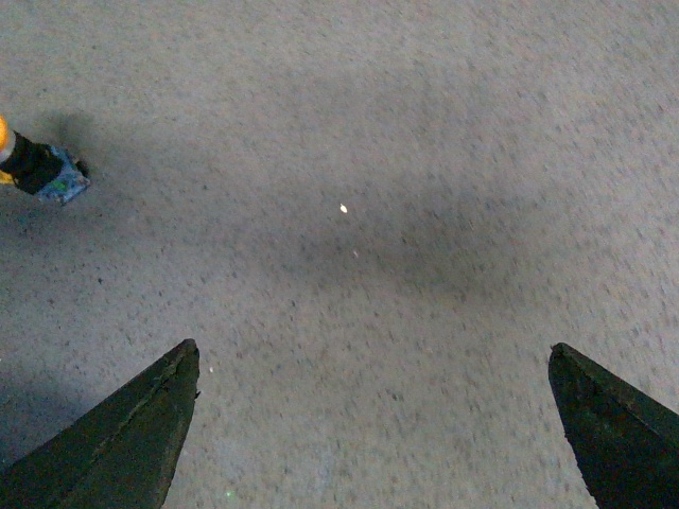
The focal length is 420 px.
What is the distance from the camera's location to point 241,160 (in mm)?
303

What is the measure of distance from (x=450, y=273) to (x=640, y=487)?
0.598 ft

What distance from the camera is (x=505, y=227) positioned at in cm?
25.2

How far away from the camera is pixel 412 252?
260mm

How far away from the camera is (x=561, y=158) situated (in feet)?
0.841

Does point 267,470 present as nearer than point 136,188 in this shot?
Yes

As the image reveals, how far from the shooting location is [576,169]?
253mm

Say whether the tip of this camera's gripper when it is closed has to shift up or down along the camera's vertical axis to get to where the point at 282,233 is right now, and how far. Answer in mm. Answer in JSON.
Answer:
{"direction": "up", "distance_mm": 40}

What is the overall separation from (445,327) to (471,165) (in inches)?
4.07

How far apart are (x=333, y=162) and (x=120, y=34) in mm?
241

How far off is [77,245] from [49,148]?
7.2 cm

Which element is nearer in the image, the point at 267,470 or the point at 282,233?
the point at 267,470

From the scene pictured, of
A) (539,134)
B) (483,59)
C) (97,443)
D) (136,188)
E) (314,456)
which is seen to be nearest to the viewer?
(97,443)

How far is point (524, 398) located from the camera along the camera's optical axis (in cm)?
22.8

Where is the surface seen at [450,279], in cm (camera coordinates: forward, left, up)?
(25.1, -6.6, -1.2)

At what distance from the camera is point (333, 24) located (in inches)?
12.61

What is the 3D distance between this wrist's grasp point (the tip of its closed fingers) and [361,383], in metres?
0.154

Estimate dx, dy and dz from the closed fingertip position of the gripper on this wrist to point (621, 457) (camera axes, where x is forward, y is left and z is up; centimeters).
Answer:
(-2.3, -4.4, -1.4)

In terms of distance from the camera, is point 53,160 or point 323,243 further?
point 53,160

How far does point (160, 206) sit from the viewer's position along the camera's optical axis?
30.6 cm

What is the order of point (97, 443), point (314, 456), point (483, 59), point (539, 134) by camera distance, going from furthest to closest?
point (483, 59)
point (539, 134)
point (314, 456)
point (97, 443)

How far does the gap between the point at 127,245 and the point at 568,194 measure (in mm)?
294

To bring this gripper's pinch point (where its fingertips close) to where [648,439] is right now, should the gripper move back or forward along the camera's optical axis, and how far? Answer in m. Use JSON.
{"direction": "back", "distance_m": 0.029}

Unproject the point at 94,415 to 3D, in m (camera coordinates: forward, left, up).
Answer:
(0.072, 0.042, -0.027)

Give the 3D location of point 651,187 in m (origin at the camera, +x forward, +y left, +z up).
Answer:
(0.241, -0.180, 0.042)

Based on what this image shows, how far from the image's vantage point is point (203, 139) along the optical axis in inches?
12.41

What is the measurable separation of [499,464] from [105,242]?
0.294 metres
